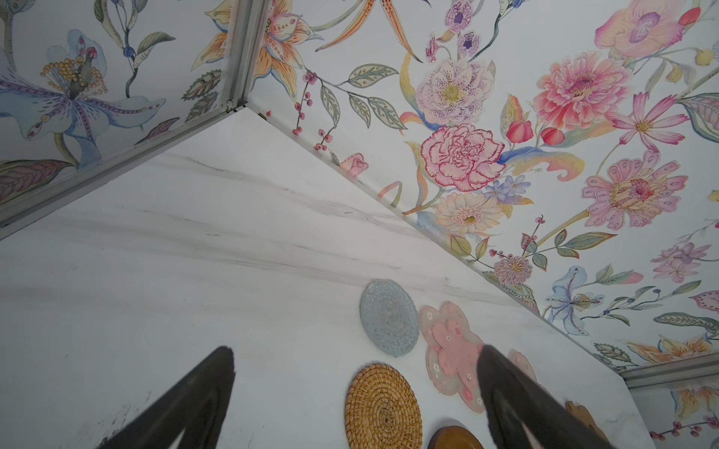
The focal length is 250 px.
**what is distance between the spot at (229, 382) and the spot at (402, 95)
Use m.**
0.475 m

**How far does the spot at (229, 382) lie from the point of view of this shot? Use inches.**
3.7 in

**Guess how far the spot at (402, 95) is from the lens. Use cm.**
46.3 cm

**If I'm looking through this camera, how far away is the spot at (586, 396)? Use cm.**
53.1 cm

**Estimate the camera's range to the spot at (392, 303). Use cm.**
39.6 cm

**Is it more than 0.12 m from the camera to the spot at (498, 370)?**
no

